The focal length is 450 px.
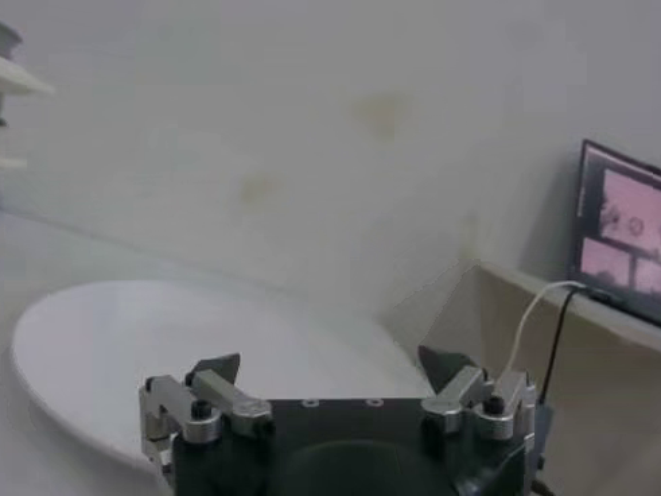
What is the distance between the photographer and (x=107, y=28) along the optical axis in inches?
24.55

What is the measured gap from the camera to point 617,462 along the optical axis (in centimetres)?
90.4

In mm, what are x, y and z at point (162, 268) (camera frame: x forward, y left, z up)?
(618, 239, -30)

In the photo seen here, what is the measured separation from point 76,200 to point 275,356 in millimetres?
413

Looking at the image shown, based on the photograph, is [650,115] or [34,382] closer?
[34,382]

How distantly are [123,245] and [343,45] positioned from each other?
0.453m

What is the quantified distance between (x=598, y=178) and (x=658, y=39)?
0.263 meters

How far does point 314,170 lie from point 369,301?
0.240m

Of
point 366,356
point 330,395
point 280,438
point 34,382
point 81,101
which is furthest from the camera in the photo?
point 81,101

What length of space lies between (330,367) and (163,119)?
44.1cm

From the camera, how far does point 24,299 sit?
0.394 metres

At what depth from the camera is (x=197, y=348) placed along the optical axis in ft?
1.358

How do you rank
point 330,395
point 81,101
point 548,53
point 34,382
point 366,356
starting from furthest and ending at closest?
1. point 548,53
2. point 81,101
3. point 366,356
4. point 330,395
5. point 34,382

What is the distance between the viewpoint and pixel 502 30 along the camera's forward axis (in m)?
0.723

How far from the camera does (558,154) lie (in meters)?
0.790

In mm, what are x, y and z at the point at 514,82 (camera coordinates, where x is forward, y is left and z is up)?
(746, -303, 272)

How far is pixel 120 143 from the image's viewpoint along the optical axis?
64.0cm

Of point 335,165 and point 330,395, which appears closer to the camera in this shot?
point 330,395

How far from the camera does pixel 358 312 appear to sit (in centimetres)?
76.2

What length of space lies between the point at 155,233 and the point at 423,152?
446 mm

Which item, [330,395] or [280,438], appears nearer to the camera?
[280,438]

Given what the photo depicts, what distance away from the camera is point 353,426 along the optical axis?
0.150 meters

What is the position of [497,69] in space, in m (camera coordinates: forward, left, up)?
(0.734, -0.270, 0.289)
